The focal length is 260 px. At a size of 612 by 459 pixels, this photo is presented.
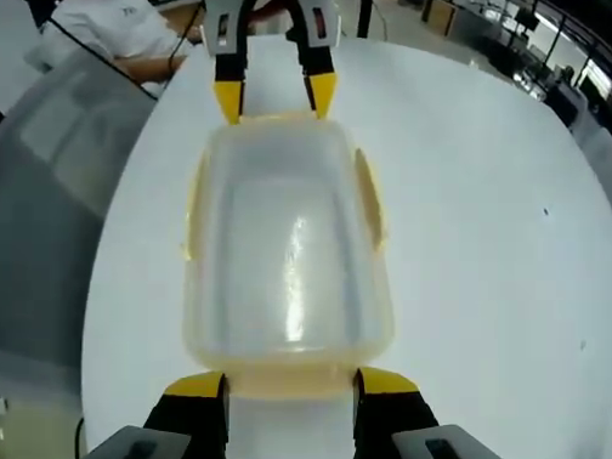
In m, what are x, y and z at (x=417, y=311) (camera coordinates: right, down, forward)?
(0.096, 0.068, 0.197)

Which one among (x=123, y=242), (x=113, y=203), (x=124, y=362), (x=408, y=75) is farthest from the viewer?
(x=408, y=75)

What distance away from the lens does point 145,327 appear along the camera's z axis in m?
0.178

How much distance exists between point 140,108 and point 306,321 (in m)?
0.383

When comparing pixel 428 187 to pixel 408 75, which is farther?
pixel 408 75

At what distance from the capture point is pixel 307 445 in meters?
0.143

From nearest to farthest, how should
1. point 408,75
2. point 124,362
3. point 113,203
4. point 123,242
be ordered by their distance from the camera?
point 124,362
point 123,242
point 113,203
point 408,75

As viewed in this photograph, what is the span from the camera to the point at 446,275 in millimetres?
213

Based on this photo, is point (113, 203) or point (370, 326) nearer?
point (370, 326)

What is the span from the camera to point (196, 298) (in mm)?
179

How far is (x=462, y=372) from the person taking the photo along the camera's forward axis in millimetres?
170

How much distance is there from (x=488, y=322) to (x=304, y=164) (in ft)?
0.781

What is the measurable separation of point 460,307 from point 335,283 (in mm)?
127

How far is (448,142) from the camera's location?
0.307m

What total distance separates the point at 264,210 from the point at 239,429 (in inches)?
7.05

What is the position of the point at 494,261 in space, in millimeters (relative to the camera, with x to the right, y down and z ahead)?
(206, 30, 223)

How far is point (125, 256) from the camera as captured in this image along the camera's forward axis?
8.16 inches

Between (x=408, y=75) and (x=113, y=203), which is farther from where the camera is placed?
(x=408, y=75)

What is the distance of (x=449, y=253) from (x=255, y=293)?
0.185m

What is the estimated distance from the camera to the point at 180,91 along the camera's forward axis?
0.342 meters

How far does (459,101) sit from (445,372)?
1.482 ft

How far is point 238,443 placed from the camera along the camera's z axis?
0.458ft

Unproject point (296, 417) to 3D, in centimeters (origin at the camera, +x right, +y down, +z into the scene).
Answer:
(-0.4, 13.8, 15.4)
